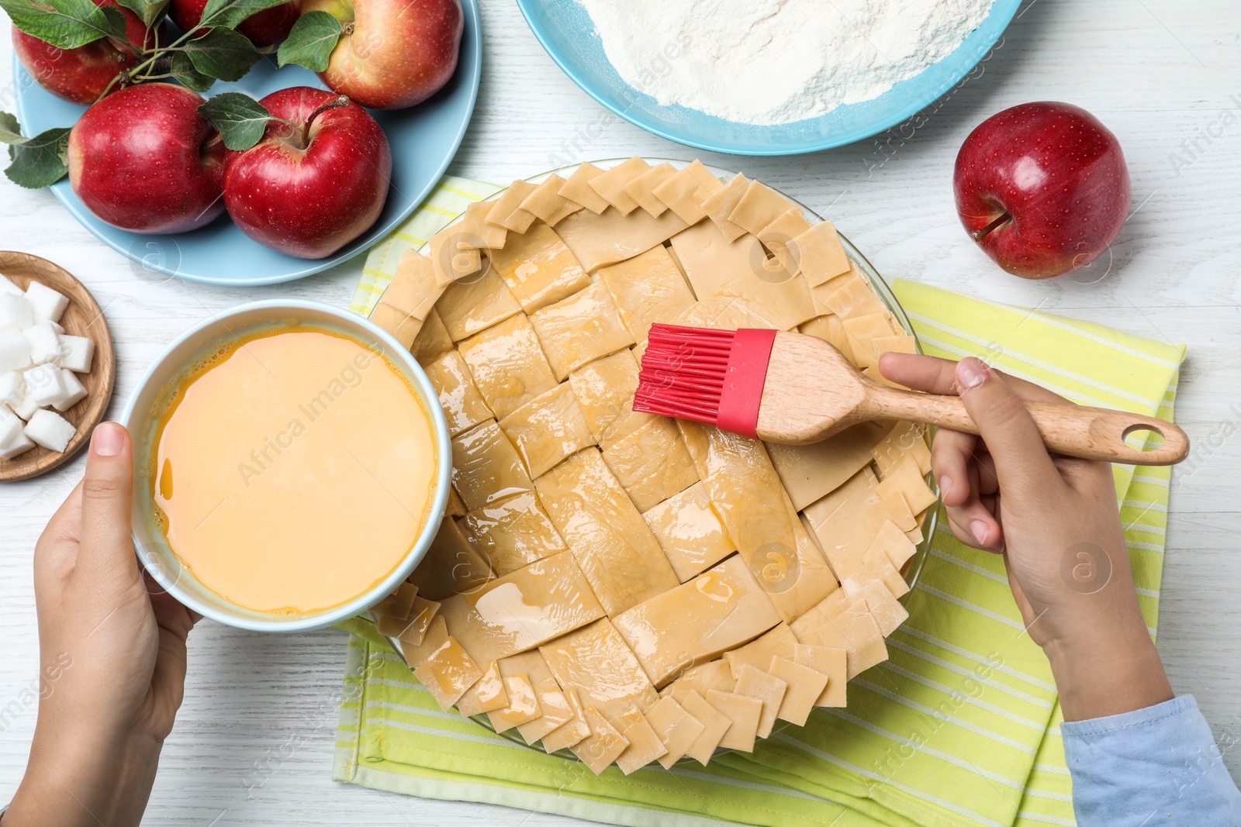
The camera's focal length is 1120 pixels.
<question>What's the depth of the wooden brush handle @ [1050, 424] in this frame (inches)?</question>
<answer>17.3 inches or so.</answer>
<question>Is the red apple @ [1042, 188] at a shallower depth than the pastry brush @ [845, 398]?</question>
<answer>no</answer>
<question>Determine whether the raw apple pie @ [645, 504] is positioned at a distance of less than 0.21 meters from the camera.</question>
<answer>no</answer>
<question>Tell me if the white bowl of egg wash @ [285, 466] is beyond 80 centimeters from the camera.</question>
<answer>no</answer>
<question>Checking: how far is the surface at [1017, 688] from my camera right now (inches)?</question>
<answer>Close to 21.4 inches.</answer>
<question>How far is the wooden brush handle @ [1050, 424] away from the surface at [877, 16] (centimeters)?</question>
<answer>Looks like 24.6 centimeters.</answer>
